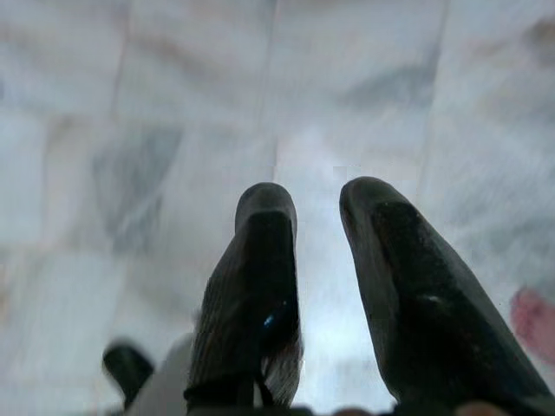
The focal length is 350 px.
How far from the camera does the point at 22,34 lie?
0.800m

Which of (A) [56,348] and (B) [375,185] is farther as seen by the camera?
(A) [56,348]

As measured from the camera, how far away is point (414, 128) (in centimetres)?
68.9

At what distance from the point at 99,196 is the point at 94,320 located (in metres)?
0.230

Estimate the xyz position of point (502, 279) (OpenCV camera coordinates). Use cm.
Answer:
(43.6, 15.0, 66.4)

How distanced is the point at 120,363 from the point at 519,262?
777mm

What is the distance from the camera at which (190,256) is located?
64.7cm

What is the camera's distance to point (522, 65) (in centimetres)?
79.1

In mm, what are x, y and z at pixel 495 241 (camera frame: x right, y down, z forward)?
(428, 78, 674)

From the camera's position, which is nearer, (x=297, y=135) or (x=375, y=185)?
(x=375, y=185)

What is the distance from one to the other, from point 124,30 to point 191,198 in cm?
40.3

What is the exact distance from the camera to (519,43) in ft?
2.628

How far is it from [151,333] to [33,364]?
22.1 cm

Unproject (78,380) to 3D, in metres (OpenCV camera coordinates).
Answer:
(-0.361, 0.326, 0.630)

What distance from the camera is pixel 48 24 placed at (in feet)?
2.605

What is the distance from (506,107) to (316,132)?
1.432 ft

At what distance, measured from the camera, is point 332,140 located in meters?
0.674

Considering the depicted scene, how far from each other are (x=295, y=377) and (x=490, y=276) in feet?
2.374

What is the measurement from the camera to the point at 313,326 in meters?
0.641

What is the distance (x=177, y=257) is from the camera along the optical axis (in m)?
0.647
